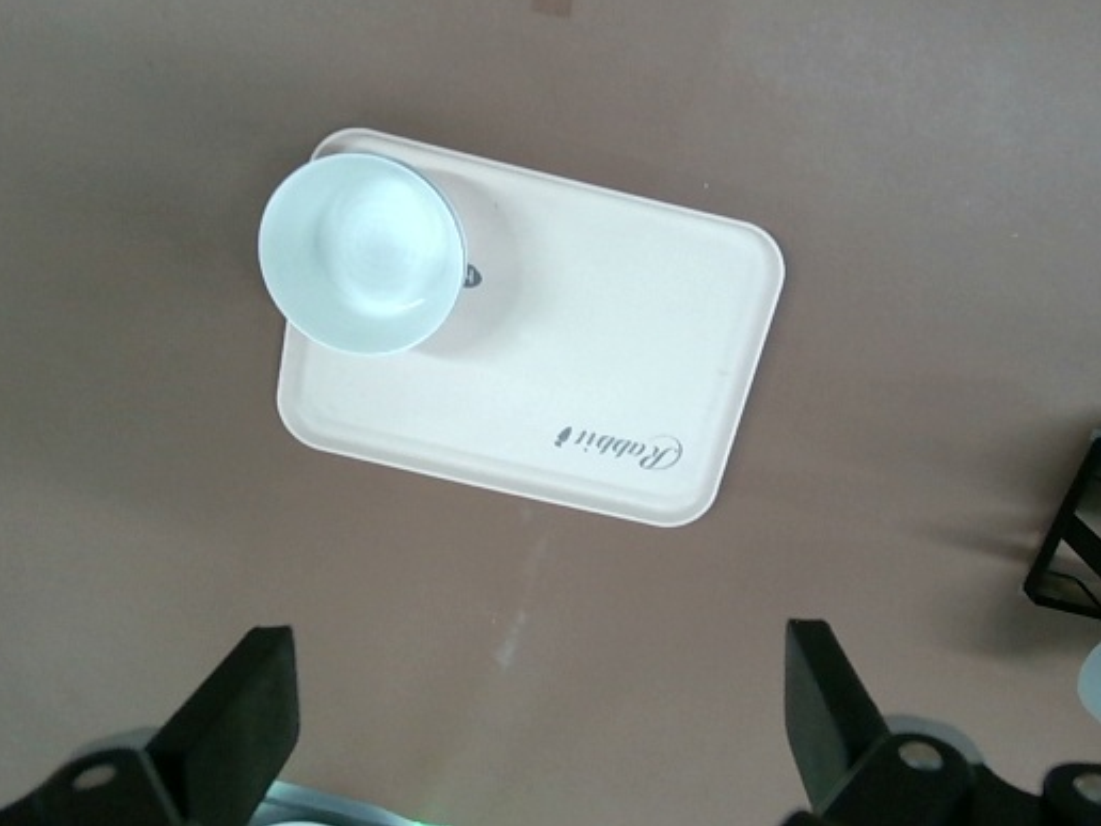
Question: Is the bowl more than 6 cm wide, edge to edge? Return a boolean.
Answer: true

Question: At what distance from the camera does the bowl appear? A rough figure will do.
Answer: 52 cm

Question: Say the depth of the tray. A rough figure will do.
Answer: 55 cm

